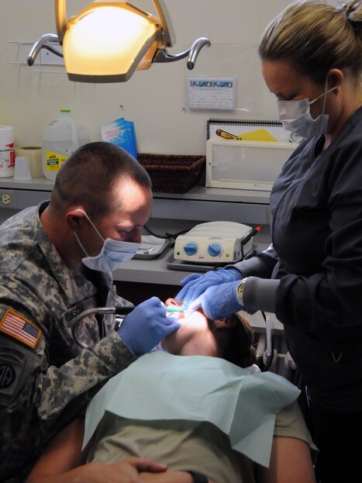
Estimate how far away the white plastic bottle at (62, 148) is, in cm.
302.5
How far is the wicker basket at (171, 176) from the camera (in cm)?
280.5
